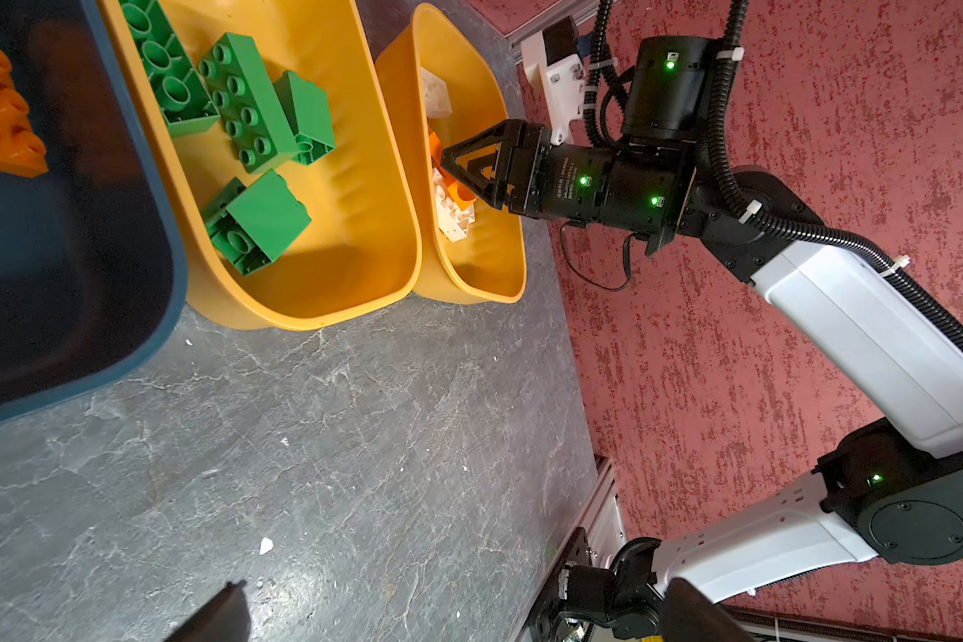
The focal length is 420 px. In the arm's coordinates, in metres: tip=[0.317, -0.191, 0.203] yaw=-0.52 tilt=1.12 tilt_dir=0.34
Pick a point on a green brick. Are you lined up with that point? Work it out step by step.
Green brick: pixel (304, 99)
Where the gripper would land if it went straight down: (137, 545)
Gap right in the image ~ 0.035 m
Gap up in the image ~ 0.259 m
Image right, in the arm's axes = (cos(yaw), sin(yaw)) = (cos(-0.52), sin(-0.52)) = (0.868, -0.497)
Image up, in the arm's axes = (-sin(yaw), cos(yaw)) = (0.497, 0.868)
Move = gap right * image right + gap up * image up = 0.035 * (0.868, -0.497) + 0.259 * (0.497, 0.868) = (0.159, 0.207) m
New position = tip + move = (0.317, -0.191) + (0.159, 0.207) = (0.476, 0.016) m
Length of the move = sqrt(0.159**2 + 0.207**2) = 0.261 m
Lined up (within 0.02 m)? 0.261 >= 0.02, so no
